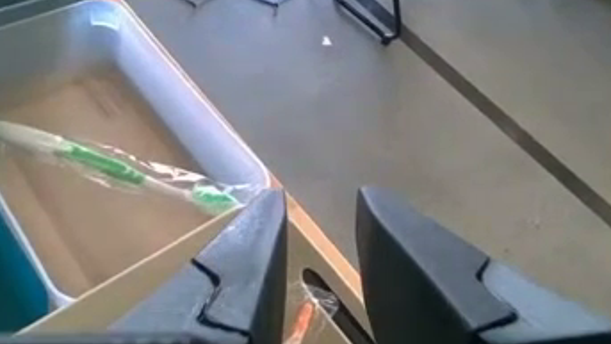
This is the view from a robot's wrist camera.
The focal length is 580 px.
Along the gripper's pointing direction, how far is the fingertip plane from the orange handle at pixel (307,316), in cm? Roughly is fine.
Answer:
approximately 13cm
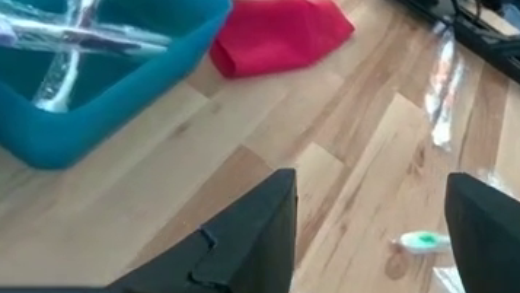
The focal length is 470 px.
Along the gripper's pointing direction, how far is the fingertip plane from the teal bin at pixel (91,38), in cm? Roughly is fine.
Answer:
approximately 21cm
